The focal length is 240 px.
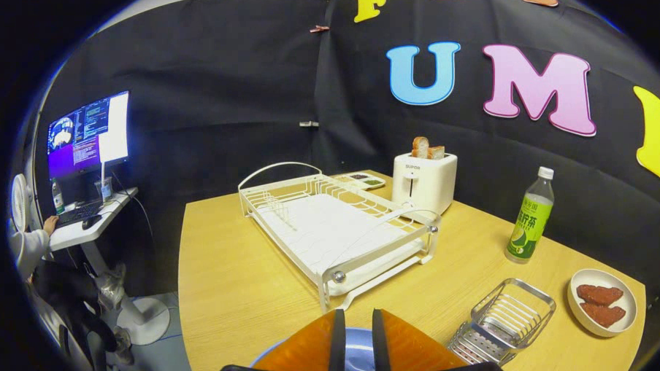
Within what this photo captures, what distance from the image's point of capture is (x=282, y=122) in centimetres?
117.6

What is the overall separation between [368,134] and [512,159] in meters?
0.64

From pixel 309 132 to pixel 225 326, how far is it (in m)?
1.17

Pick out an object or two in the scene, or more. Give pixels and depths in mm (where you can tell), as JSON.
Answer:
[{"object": "white dish rack", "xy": [341, 229], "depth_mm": 515}, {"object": "white toaster", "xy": [426, 179], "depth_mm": 504}, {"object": "blue plate", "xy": [358, 350]}, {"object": "monitor", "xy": [88, 134]}, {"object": "green bottle", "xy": [531, 219], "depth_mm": 321}, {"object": "wire basket", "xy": [504, 318]}]

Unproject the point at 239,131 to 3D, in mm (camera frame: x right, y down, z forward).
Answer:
(-431, -303, 1061)

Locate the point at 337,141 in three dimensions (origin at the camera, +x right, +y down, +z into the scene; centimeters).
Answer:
(3.5, -26.6, 124.4)

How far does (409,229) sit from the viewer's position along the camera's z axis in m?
0.53

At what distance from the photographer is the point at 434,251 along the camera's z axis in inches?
15.77

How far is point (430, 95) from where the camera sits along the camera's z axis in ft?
2.48

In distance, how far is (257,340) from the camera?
0.742 ft

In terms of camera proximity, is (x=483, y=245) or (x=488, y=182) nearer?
(x=483, y=245)

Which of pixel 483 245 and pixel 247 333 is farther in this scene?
pixel 483 245

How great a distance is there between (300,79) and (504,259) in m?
1.25

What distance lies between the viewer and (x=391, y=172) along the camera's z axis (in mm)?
994

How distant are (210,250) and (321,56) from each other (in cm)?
122.7

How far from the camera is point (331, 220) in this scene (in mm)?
556

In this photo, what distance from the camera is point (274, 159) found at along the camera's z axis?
1210 millimetres

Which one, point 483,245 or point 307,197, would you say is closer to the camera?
point 483,245
